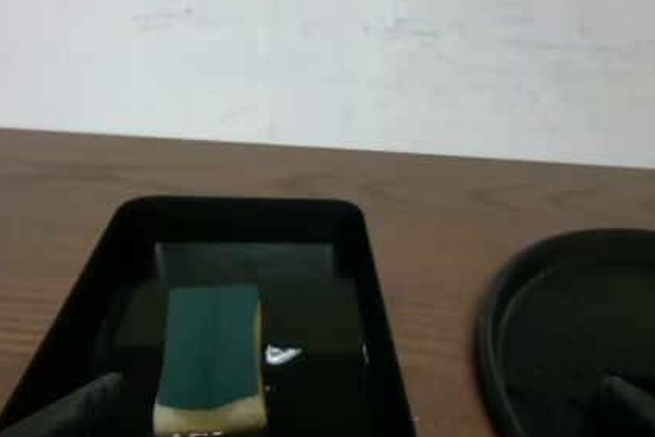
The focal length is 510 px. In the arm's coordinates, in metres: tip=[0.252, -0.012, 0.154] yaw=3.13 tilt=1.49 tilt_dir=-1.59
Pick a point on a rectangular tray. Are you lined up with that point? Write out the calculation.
Rectangular tray: at (286, 246)
Spot straight below the gripper: below the picture
Gap right in the picture ~ -0.049 m
Gap up in the picture ~ 0.295 m
Picture right, in the arm's axes = (cos(yaw), sin(yaw)) = (cos(3.13), sin(3.13)) = (-1.000, 0.012)
Picture up, in the arm's axes = (-sin(yaw), cos(yaw)) = (-0.012, -1.000)
Move = gap right * picture right + gap up * picture up = -0.049 * (-1.000, 0.012) + 0.295 * (-0.012, -1.000) = (0.045, -0.296) m
Target = tip + move = (0.252, -0.012) + (0.045, -0.296) = (0.297, -0.308) m
Length of the move = sqrt(0.045**2 + (-0.296)**2) = 0.299 m
Lined up (within 0.02 m)? 0.299 >= 0.02, so no
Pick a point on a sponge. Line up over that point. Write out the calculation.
Sponge: at (209, 396)
Spot straight below the gripper: below the picture
Gap right in the picture ~ -0.066 m
Gap up in the picture ~ 0.119 m
Picture right, in the arm's axes = (cos(yaw), sin(yaw)) = (cos(3.13), sin(3.13)) = (-1.000, 0.012)
Picture up, in the arm's axes = (-sin(yaw), cos(yaw)) = (-0.012, -1.000)
Move = gap right * picture right + gap up * picture up = -0.066 * (-1.000, 0.012) + 0.119 * (-0.012, -1.000) = (0.065, -0.120) m
Target = tip + move = (0.252, -0.012) + (0.065, -0.120) = (0.317, -0.132) m
Length of the move = sqrt(0.065**2 + (-0.120)**2) = 0.136 m
Already lined up (within 0.02 m)? 0.136 >= 0.02, so no
